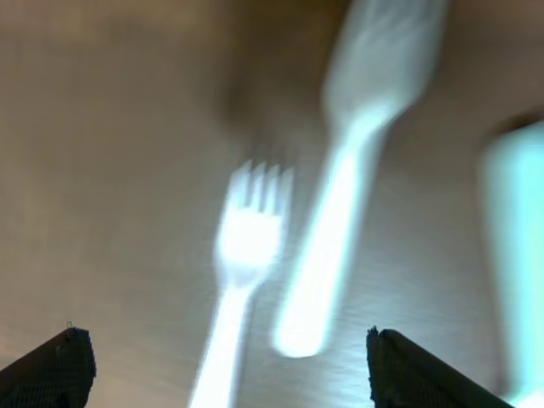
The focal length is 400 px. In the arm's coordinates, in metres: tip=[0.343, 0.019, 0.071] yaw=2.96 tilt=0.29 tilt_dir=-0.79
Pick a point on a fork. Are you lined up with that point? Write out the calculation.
Fork: at (251, 231)
Where the gripper would land: (268, 236)
Gap right in the picture ≈ -0.007 m
Gap up in the picture ≈ 0.002 m
Picture right, in the arm's axes = (cos(yaw), sin(yaw)) = (cos(2.96), sin(2.96)) = (-0.984, 0.181)
Picture up, in the arm's axes = (-sin(yaw), cos(yaw)) = (-0.181, -0.984)
Move = gap right × picture right + gap up × picture up = -0.007 × (-0.984, 0.181) + 0.002 × (-0.181, -0.984) = (0.007, -0.003) m
New position = tip + move = (0.343, 0.019) + (0.007, -0.003) = (0.350, 0.016) m
Distance to move = √(0.007² + (-0.003)²) = 0.008 m
Lined up (within 0.02 m)? 0.008 < 0.02, so yes
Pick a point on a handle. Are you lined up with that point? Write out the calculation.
Handle: at (210, 407)
Where the gripper would land: (268, 236)
Gap right in the picture ≈ -0.026 m
Gap up in the picture ≈ -0.099 m
Picture right, in the arm's axes = (cos(yaw), sin(yaw)) = (cos(2.96), sin(2.96)) = (-0.984, 0.181)
Picture up, in the arm's axes = (-sin(yaw), cos(yaw)) = (-0.181, -0.984)
Move = gap right × picture right + gap up × picture up = -0.026 × (-0.984, 0.181) + (-0.099) × (-0.181, -0.984) = (0.044, 0.093) m
New position = tip + move = (0.343, 0.019) + (0.044, 0.093) = (0.387, 0.112) m
Distance to move = √(0.044² + 0.093²) = 0.103 m
Lined up (within 0.02 m)? 0.103 ≥ 0.02, so no
